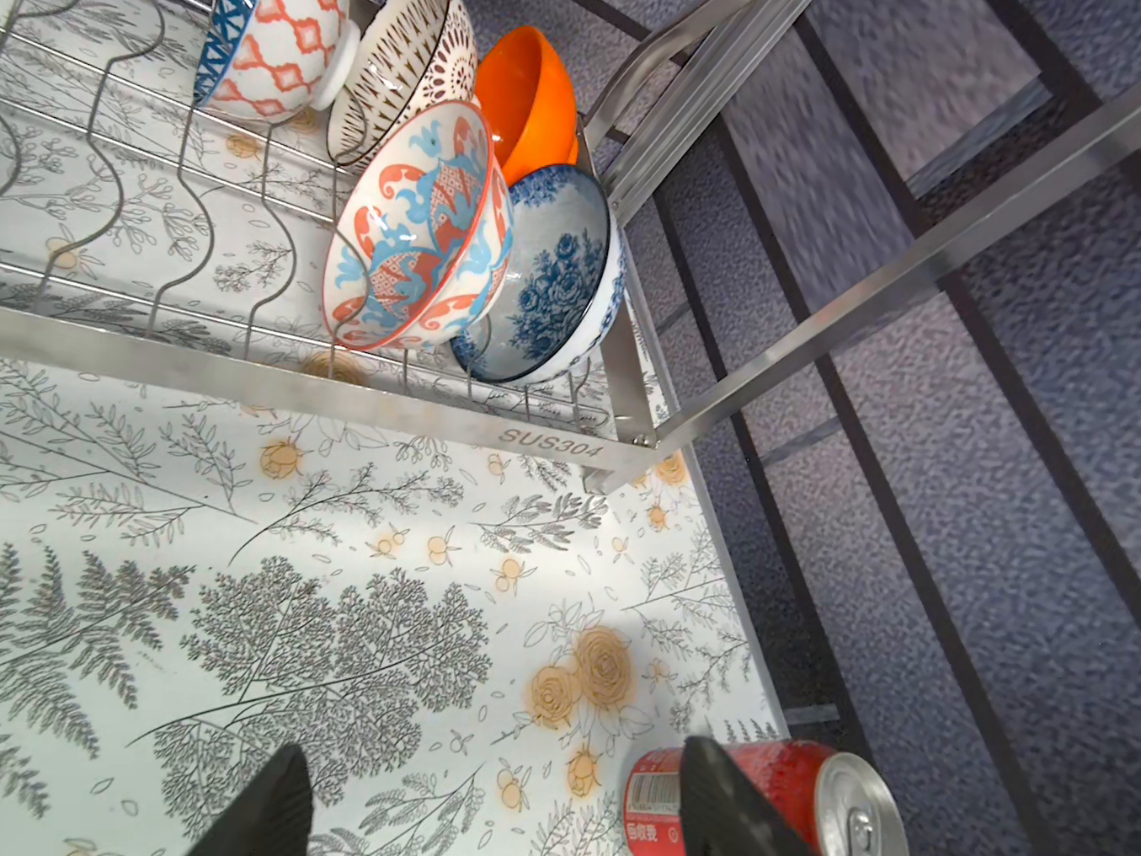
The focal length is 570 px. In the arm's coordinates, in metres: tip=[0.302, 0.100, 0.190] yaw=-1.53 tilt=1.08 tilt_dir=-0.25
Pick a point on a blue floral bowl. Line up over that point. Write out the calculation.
Blue floral bowl: pixel (548, 320)
Where the gripper would land: (286, 796)
Offset right in the image ≈ 0.104 m
Offset up in the image ≈ 0.243 m
Image right, in the arm's axes = (cos(yaw), sin(yaw)) = (cos(-1.53), sin(-1.53)) = (0.041, -0.999)
Image up, in the arm's axes = (-sin(yaw), cos(yaw)) = (0.999, 0.041)
Move = offset right · image right + offset up · image up = 0.104 · (0.041, -0.999) + 0.243 · (0.999, 0.041) = (0.247, -0.094) m
New position = tip + move = (0.302, 0.100) + (0.247, -0.094) = (0.549, 0.006) m
Distance to move = √(0.247² + (-0.094)²) = 0.264 m
Lined up to begin with (within 0.02 m)? 0.264 ≥ 0.02, so no
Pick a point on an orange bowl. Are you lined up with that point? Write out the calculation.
Orange bowl: pixel (537, 126)
Where the gripper would land: (286, 796)
Offset right in the image ≈ 0.061 m
Offset up in the image ≈ 0.314 m
Image right, in the arm's axes = (cos(yaw), sin(yaw)) = (cos(-1.53), sin(-1.53)) = (0.041, -0.999)
Image up, in the arm's axes = (-sin(yaw), cos(yaw)) = (0.999, 0.041)
Move = offset right · image right + offset up · image up = 0.061 · (0.041, -0.999) + 0.314 · (0.999, 0.041) = (0.316, -0.048) m
New position = tip + move = (0.302, 0.100) + (0.316, -0.048) = (0.618, 0.052) m
Distance to move = √(0.316² + (-0.048)²) = 0.320 m
Lined up (within 0.02 m)? 0.320 ≥ 0.02, so no
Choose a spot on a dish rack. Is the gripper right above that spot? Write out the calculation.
Dish rack: pixel (4, 200)
Where the gripper would land: (286, 796)
Offset right in the image ≈ -0.178 m
Offset up in the image ≈ 0.229 m
Image right, in the arm's axes = (cos(yaw), sin(yaw)) = (cos(-1.53), sin(-1.53)) = (0.041, -0.999)
Image up, in the arm's axes = (-sin(yaw), cos(yaw)) = (0.999, 0.041)
Move = offset right · image right + offset up · image up = -0.178 · (0.041, -0.999) + 0.229 · (0.999, 0.041) = (0.221, 0.187) m
New position = tip + move = (0.302, 0.100) + (0.221, 0.187) = (0.523, 0.287) m
Distance to move = √(0.221² + 0.187²) = 0.289 m
Lined up (within 0.02 m)? 0.289 ≥ 0.02, so no
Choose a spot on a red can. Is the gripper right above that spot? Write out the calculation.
Red can: pixel (823, 787)
Where the gripper would land: (286, 796)
Offset right in the image ≈ 0.190 m
Offset up in the image ≈ 0.004 m
Image right, in the arm's axes = (cos(yaw), sin(yaw)) = (cos(-1.53), sin(-1.53)) = (0.041, -0.999)
Image up, in the arm's axes = (-sin(yaw), cos(yaw)) = (0.999, 0.041)
Move = offset right · image right + offset up · image up = 0.190 · (0.041, -0.999) + 0.004 · (0.999, 0.041) = (0.012, -0.190) m
New position = tip + move = (0.302, 0.100) + (0.012, -0.190) = (0.314, -0.090) m
Distance to move = √(0.012² + (-0.190)²) = 0.190 m
Lined up (within 0.02 m)? 0.190 ≥ 0.02, so no
